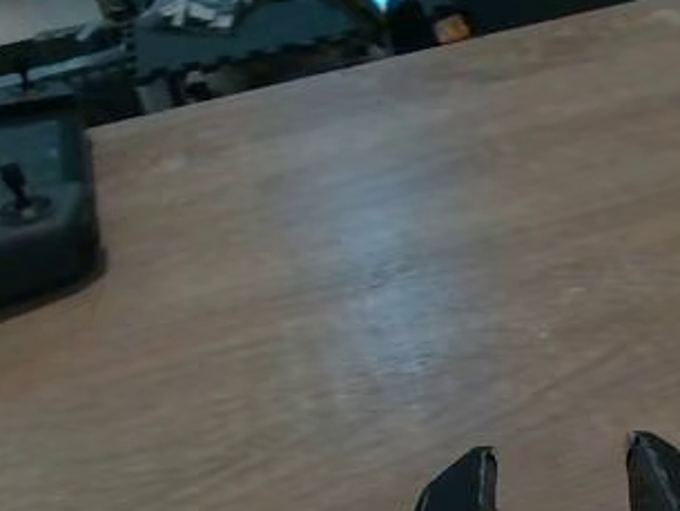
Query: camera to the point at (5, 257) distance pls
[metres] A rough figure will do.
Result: 0.39 metres
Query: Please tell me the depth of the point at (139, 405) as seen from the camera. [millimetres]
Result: 323 millimetres
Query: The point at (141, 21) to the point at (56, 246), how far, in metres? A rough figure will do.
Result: 1.17 metres
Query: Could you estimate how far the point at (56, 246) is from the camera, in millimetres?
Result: 396 millimetres
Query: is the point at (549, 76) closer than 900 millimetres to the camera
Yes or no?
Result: Yes
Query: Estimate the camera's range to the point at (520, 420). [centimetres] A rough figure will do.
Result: 27 centimetres
